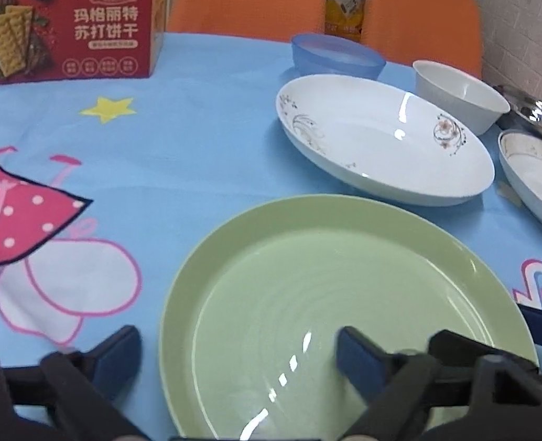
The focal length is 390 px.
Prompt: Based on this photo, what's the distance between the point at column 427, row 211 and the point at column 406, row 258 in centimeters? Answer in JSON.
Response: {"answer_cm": 7.2}

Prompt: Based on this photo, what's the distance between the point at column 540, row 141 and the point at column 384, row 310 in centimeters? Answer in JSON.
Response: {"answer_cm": 32.5}

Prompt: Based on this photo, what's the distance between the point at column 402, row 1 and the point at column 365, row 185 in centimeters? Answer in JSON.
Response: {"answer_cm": 85.2}

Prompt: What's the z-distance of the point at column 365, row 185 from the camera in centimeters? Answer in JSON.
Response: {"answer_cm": 22.9}

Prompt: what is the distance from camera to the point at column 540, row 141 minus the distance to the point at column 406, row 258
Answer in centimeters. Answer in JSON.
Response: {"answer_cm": 14.6}

